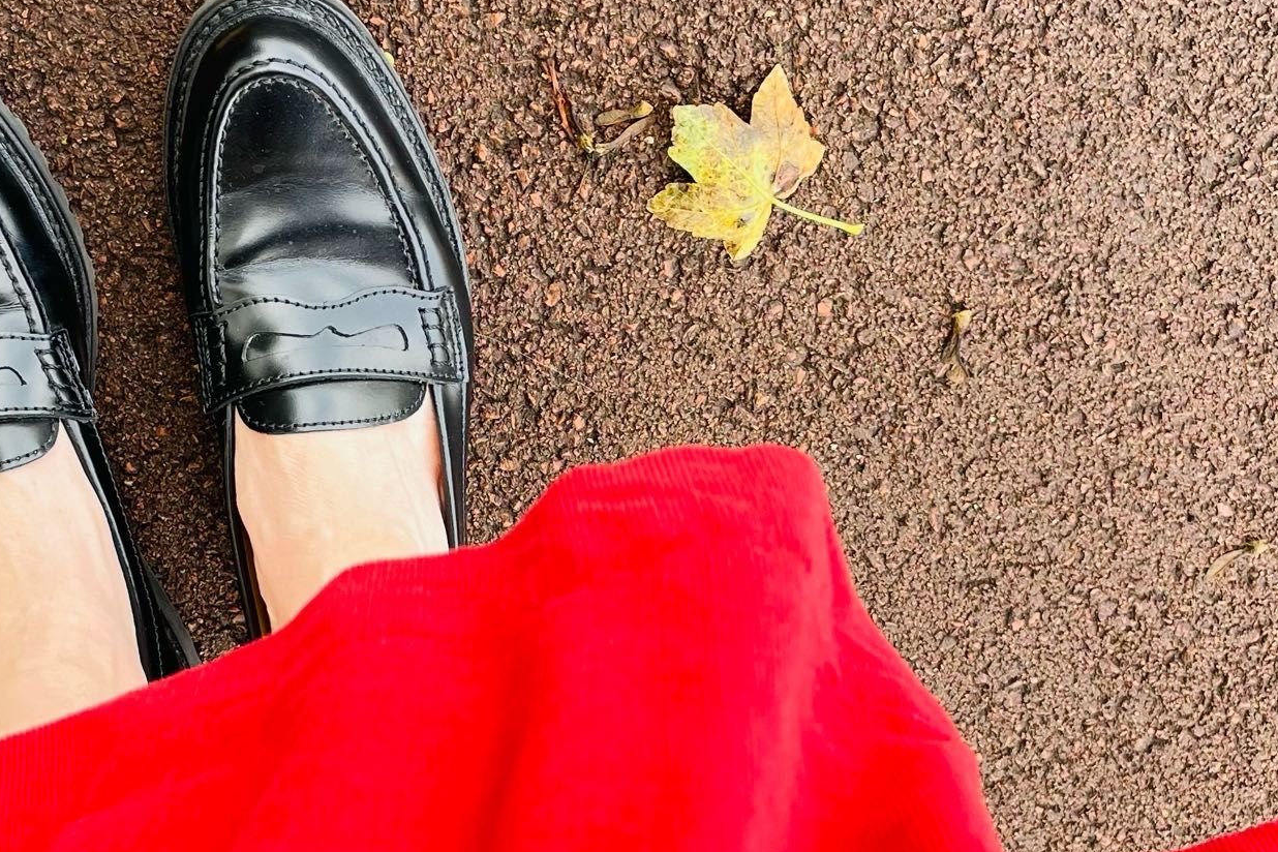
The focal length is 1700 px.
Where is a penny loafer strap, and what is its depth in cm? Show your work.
Position in the image: (328, 342)
Opposite edges: (198, 355), (458, 330)
Apparent size = √((458 - 198)² + (355 - 330)²) = 261 px
Physical size ≈ 9.6 cm
Distance = focal length × physical size / apparent size = 1700 × 9.6 / 261 = 62.5 cm
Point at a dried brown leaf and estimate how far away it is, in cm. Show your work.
Position in the image: (739, 169)
Opposite edges: (663, 222), (803, 117)
Apparent size = √((803 - 663)² + (222 - 117)²) = 175 px
Physical size ≈ 6.4 cm
Distance = focal length × physical size / apparent size = 1700 × 6.4 / 175 = 62.2 cm
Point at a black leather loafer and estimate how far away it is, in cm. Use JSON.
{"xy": [313, 233], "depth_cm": 62.6}
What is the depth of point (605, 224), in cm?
62.2
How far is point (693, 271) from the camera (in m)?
0.627
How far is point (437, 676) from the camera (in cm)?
37.7
